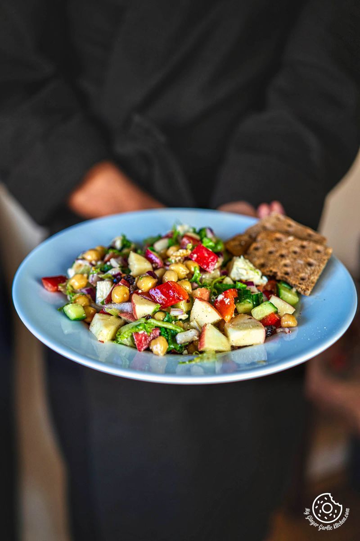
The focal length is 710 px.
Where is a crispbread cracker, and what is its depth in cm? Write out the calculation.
Location: (289, 259)
Edges: (250, 246), (322, 268)
Size in pixels = √((322 - 250)² + (268 - 246)²) = 75 px
Physical size ≈ 6.1 cm
Distance = focal length × physical size / size in pixels = 710 × 6.1 / 75 = 57.7 cm
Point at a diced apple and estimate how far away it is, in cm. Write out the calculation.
Location: (244, 330)
Edges: (224, 327), (264, 333)
Size in pixels = √((264 - 224)² + (333 - 327)²) = 40 px
Physical size ≈ 2.7 cm
Distance = focal length × physical size / size in pixels = 710 × 2.7 / 40 = 47.9 cm
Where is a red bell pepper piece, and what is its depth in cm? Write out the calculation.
Location: (168, 294)
Edges: (150, 294), (187, 294)
Size in pixels = 187 - 150 = 37 px
Physical size ≈ 2.6 cm
Distance = focal length × physical size / size in pixels = 710 × 2.6 / 37 = 49.9 cm
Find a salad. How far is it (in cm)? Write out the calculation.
Location: (173, 294)
Edges: (43, 283), (294, 306)
Size in pixels = √((294 - 43)² + (306 - 283)²) = 252 px
Physical size ≈ 18.3 cm
Distance = focal length × physical size / size in pixels = 710 × 18.3 / 252 = 51.6 cm
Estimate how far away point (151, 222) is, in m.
0.65
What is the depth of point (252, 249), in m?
0.59
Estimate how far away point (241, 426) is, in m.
0.72
